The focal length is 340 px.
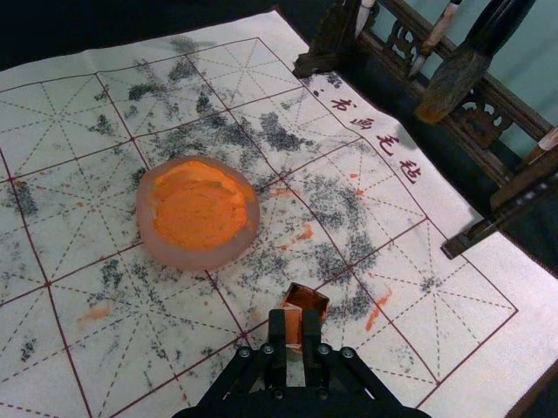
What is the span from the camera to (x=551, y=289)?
0.285 m

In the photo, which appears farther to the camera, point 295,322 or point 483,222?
point 483,222

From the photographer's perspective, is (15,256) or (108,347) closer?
(108,347)

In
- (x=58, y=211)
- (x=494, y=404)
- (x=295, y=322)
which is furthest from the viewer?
(x=58, y=211)

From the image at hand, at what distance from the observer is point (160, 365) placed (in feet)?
0.711

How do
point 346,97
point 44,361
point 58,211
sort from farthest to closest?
point 346,97 → point 58,211 → point 44,361

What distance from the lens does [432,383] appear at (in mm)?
236

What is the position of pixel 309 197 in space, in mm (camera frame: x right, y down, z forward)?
(28, -10, 300)

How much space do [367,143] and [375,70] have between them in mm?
136

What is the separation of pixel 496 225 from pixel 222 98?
278mm

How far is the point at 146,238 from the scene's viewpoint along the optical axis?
0.820ft

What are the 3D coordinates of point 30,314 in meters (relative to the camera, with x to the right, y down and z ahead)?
(-0.161, 0.069, 0.222)

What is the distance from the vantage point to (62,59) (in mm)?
349

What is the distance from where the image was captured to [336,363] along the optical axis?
0.424 ft

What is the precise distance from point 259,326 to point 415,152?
234 millimetres

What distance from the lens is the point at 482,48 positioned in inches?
9.27

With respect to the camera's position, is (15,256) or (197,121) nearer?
(15,256)

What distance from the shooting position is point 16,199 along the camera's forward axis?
26.2 centimetres

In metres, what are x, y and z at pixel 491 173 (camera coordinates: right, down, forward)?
(0.178, -0.029, 0.283)

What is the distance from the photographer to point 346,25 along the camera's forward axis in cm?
35.4

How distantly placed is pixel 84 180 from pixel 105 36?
0.201 meters

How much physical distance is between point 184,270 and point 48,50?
0.945 feet

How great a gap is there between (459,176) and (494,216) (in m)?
0.091
